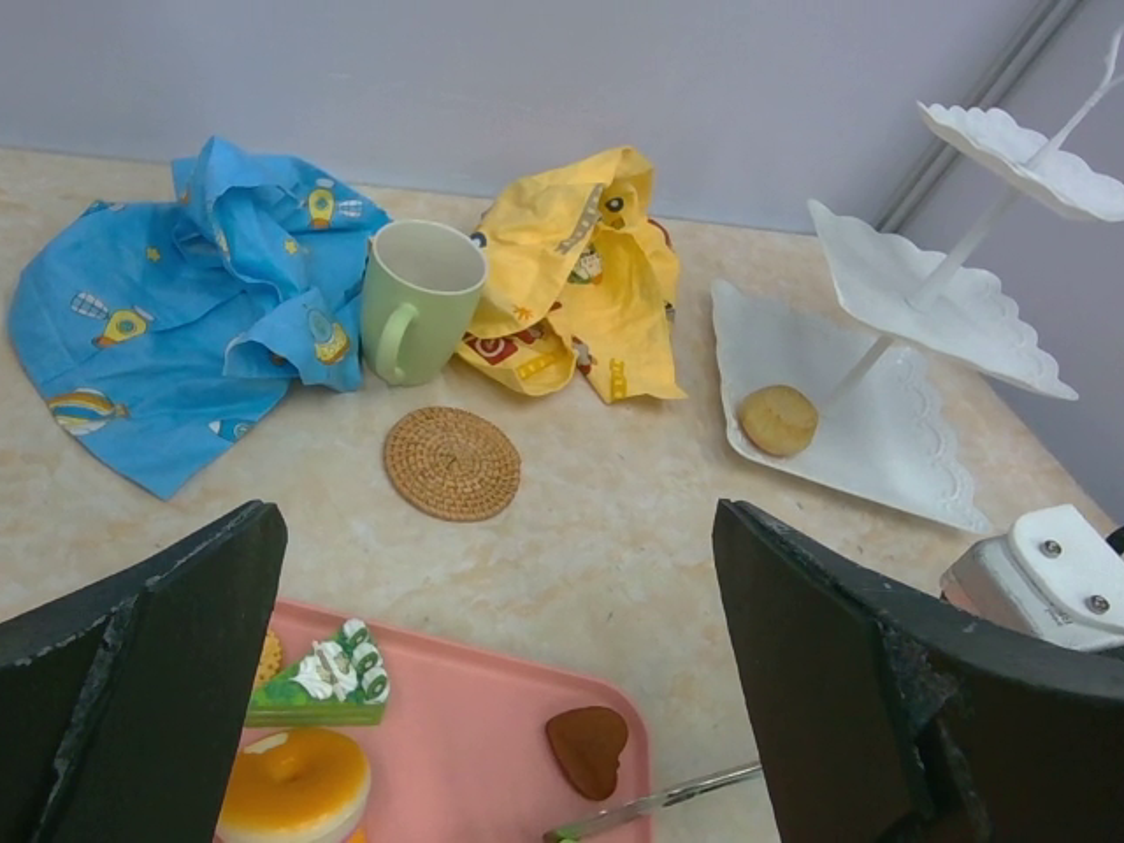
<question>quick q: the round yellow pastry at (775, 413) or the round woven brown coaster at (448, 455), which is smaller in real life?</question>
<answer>the round yellow pastry</answer>
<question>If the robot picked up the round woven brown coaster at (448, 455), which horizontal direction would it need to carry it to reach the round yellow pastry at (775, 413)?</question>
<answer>right</answer>
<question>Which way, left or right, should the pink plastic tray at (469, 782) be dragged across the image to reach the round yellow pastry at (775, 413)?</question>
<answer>right</answer>
